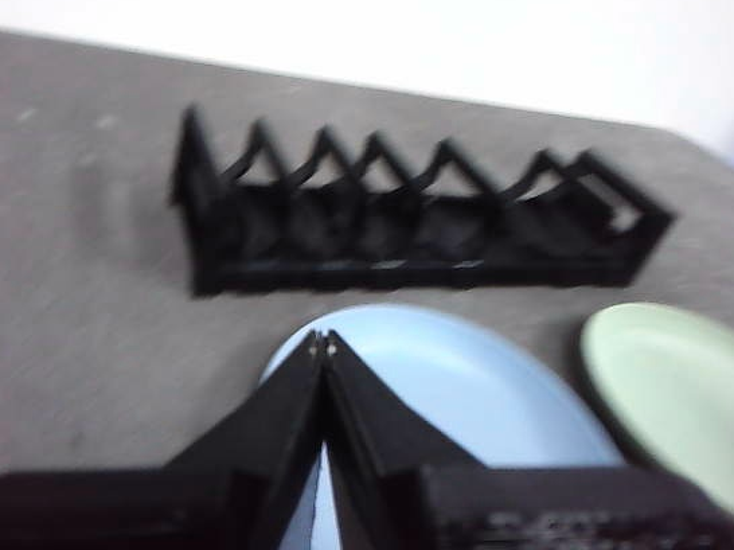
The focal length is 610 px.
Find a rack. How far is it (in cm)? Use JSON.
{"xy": [413, 226], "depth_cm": 43.8}
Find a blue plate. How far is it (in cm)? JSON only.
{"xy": [460, 390], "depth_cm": 38.0}
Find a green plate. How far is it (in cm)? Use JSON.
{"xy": [668, 390], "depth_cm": 43.7}
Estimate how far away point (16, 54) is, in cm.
61.3
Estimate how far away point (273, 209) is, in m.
0.454
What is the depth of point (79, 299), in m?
0.360
